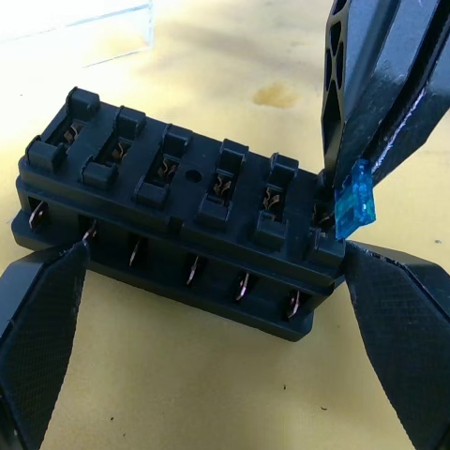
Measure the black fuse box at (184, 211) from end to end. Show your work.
Physical span ≈ 8.9 cm
Opposite edges: (23, 155), (338, 266)
Apparent span = √((338 - 23)² + (266 - 155)²) = 334 px
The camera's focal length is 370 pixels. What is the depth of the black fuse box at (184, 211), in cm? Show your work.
Depth = focal length × physical span / apparent span = 370 × 8.9 / 334 = 9.9 cm
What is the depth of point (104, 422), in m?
0.097
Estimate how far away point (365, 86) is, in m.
0.081
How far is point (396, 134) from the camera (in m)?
0.088
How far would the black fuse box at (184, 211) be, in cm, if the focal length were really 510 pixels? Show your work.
Depth = focal length × physical span / apparent span = 510 × 8.9 / 334 = 13.6 cm
